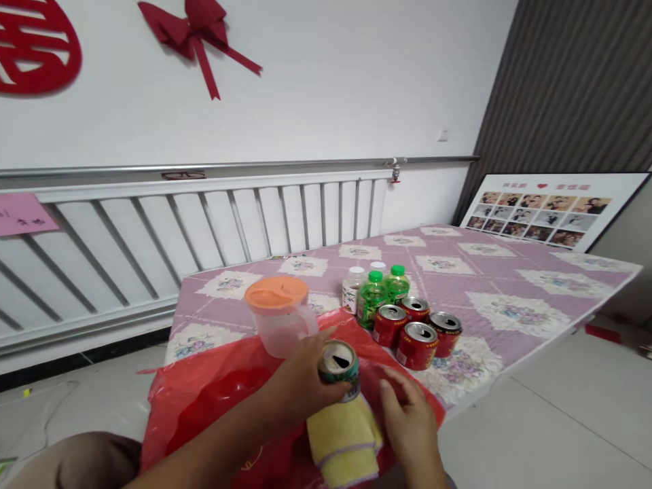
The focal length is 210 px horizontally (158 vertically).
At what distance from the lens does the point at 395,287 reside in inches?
21.88

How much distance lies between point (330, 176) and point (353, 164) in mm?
176

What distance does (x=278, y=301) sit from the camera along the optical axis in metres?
0.390

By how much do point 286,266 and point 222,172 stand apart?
0.552 metres

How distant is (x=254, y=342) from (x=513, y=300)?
29.15 inches

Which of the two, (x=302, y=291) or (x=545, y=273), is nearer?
(x=302, y=291)

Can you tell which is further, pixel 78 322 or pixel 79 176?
pixel 78 322

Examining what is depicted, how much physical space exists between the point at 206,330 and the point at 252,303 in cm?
28.4

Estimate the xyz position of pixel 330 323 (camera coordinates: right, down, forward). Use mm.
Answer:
(10, 268, 550)

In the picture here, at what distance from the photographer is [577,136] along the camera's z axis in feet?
3.476

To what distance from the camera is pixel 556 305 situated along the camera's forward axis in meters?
0.632

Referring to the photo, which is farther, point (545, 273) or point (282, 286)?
point (545, 273)

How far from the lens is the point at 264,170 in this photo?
86.0cm

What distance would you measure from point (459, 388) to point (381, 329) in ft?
0.573

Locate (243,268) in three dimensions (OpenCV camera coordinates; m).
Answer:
(-0.363, 0.137, 0.916)

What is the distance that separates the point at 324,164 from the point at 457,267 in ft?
2.615

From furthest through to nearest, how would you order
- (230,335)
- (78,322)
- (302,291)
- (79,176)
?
(78,322), (79,176), (230,335), (302,291)

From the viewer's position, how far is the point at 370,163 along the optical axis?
3.483 feet

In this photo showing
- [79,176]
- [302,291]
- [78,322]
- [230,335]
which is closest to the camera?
[302,291]

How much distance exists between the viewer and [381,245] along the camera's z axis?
43.71 inches

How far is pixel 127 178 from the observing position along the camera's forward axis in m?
0.665

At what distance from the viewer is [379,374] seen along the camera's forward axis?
0.426m

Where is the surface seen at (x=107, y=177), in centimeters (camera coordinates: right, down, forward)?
(-72.4, -29.5, 66.5)
